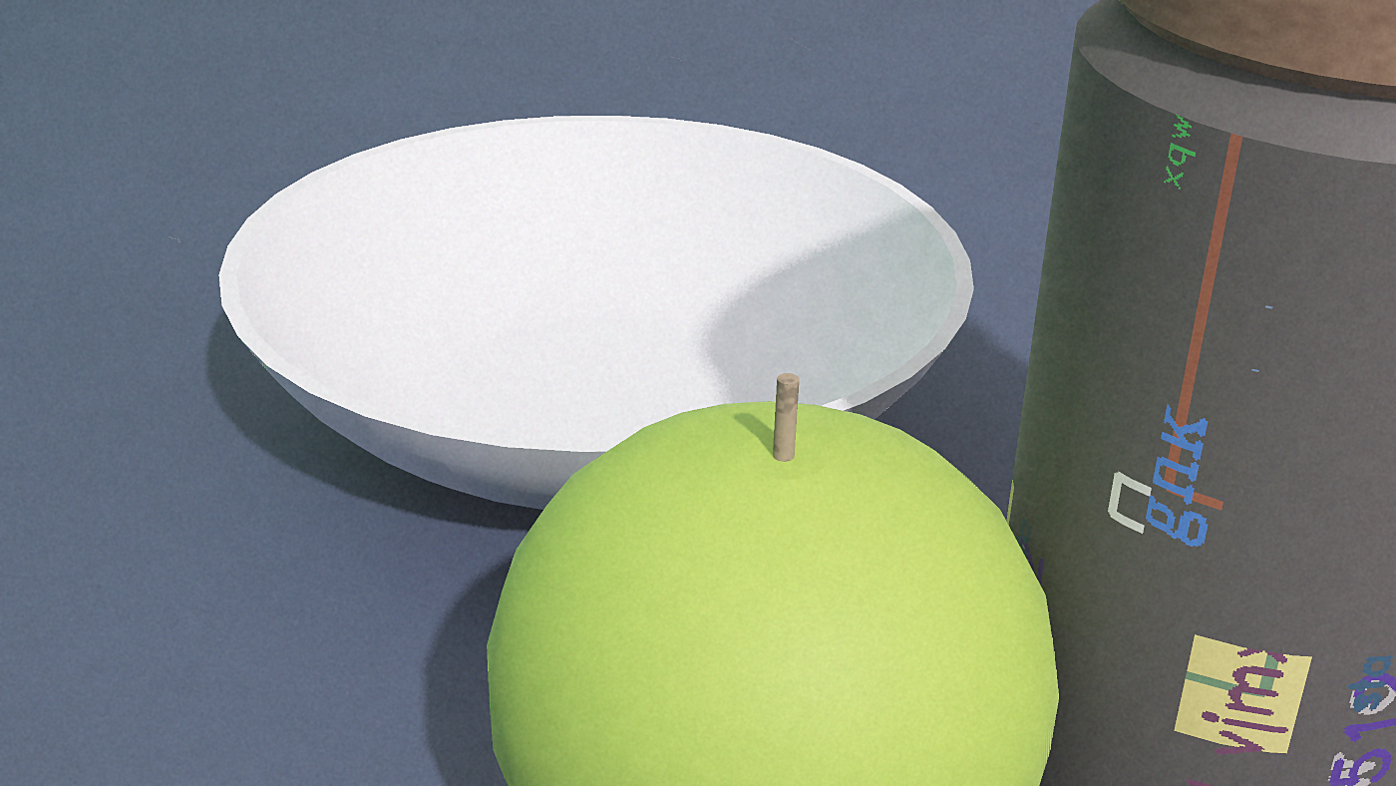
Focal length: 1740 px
Depth-wise, of the point at column 1353, row 680 and the bowl at column 584, row 289, the nearer is the point at column 1353, row 680.
The point at column 594, row 278 lies at roughly 36.2 centimeters from the camera.
Straight-line distance, the bowl at column 584, row 289 to the point at column 1381, row 655: 19.6 centimeters.
The photo places the point at column 581, row 541 at a depth of 19.7 centimeters.
The depth of the point at column 1381, row 655 is 20.1 centimeters.
The point at column 1217, row 631 appears at a camera distance of 20.2 centimeters.
The distance from the camera to the point at column 899, row 282 comes out to 33.0 centimeters.
